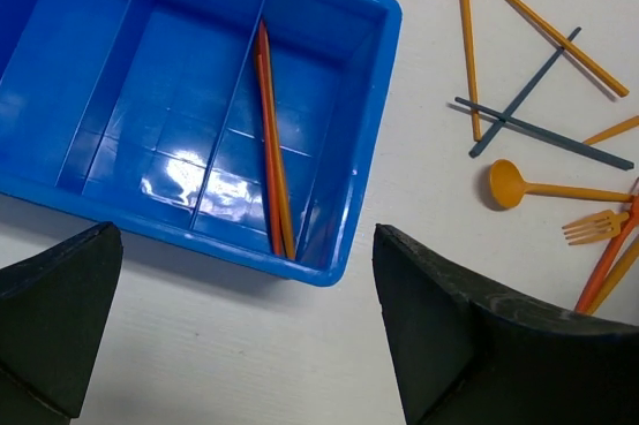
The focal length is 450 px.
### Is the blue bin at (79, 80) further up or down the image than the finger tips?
up

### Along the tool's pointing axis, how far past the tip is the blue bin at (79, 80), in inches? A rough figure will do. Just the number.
7

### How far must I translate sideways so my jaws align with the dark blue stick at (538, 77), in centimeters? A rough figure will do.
26 right

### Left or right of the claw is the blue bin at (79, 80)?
left

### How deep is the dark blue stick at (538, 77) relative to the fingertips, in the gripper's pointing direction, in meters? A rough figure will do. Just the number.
0.26

